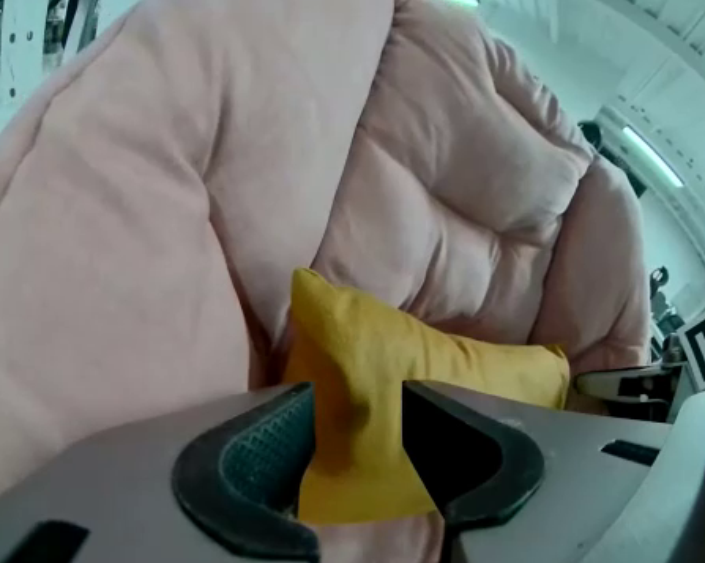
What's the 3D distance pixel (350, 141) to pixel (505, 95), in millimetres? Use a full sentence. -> From pixel (350, 141) to pixel (505, 95) it is 174 mm.
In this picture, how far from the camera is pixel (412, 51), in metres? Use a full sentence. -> Pixel (412, 51) sits 0.15 m from the camera.
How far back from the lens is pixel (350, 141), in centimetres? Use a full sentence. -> From the viewpoint of this photo, pixel (350, 141) is 18 cm away.
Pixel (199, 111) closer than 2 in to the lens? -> nope
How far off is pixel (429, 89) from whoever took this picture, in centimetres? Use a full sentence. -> Seen from the camera, pixel (429, 89) lies at a depth of 17 cm.
